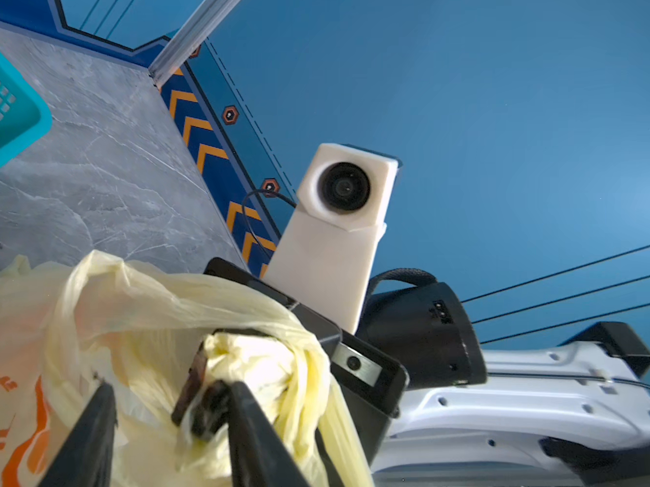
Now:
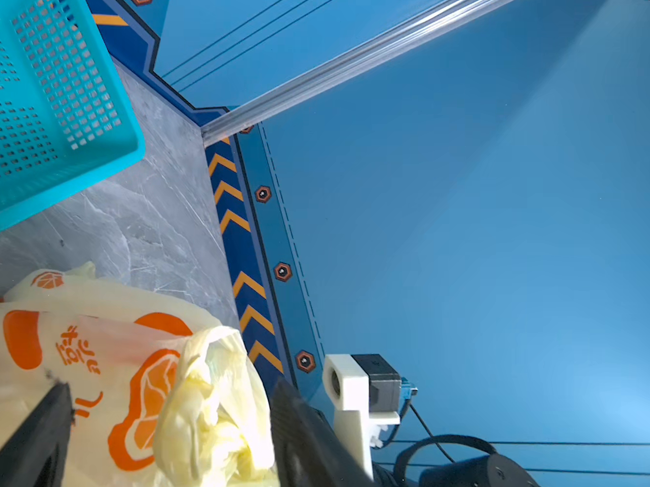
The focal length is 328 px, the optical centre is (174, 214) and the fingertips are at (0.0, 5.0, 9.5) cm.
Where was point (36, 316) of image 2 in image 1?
out of view
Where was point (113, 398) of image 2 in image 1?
[23, 415]
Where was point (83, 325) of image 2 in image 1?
out of view
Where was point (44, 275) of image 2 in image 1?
out of view
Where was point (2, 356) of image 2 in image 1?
out of view
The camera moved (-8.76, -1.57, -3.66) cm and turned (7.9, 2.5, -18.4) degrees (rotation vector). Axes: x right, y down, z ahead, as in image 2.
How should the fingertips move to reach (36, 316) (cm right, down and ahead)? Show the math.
In image 1: out of view, so can't triangulate
Depth by eye ≈ 23.7 cm
Right of the camera ≈ -9.9 cm
Down from the camera ≈ 6.9 cm
From the fingertips = (right, down, depth) - fingertips = (-9.9, 6.9, 23.7) - (0.0, 5.0, 9.5) = (-9.9, 1.9, 14.2) cm
Would the fingertips close on that exact spot? no
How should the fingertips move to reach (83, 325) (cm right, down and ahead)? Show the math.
In image 1: out of view, so can't triangulate
Depth by eye ≈ 21.8 cm
Right of the camera ≈ -6.0 cm
Down from the camera ≈ 6.9 cm
From the fingertips = (right, down, depth) - fingertips = (-6.0, 6.9, 21.8) - (0.0, 5.0, 9.5) = (-6.0, 1.9, 12.3) cm
Would the fingertips close on that exact spot? no
